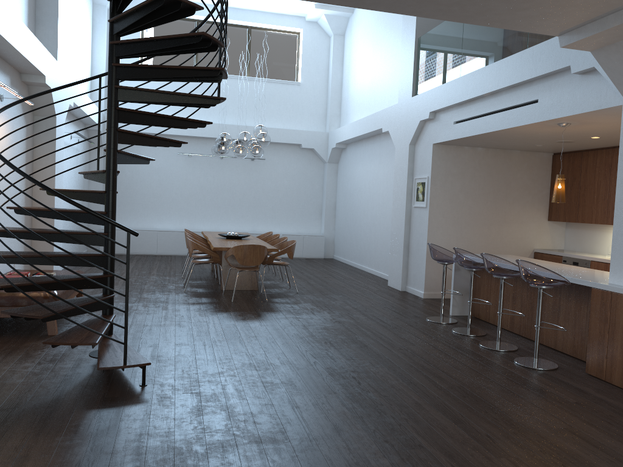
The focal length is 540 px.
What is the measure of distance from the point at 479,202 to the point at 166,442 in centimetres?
700

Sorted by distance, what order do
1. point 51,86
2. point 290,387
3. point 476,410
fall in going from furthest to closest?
point 51,86 → point 290,387 → point 476,410

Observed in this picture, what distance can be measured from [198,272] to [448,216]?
4934mm

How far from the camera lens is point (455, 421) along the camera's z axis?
147 inches

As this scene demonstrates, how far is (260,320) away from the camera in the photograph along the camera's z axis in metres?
6.58

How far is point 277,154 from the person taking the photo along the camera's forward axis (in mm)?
14286

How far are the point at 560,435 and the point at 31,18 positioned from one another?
813 centimetres

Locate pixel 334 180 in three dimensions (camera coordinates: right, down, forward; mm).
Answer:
(609, -1405, 14403)

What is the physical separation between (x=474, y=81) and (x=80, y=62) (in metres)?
8.25

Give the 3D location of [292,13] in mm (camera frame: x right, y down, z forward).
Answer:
(-497, -5706, 13998)

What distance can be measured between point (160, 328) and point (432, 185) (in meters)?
4.88

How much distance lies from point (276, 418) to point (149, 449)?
87cm

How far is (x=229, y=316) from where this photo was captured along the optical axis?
22.1ft

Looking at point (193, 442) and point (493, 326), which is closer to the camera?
point (193, 442)

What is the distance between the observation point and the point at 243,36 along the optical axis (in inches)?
559

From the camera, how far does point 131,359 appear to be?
420cm

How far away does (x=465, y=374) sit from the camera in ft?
15.8

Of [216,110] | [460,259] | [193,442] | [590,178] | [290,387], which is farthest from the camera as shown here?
[216,110]

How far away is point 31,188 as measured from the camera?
25.8 feet

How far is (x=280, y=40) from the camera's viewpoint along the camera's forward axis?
14.5 metres

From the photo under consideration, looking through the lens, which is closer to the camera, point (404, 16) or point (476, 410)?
point (476, 410)

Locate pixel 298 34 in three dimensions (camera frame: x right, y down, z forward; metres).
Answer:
(-0.35, -5.36, 14.55)

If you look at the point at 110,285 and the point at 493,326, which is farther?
the point at 493,326
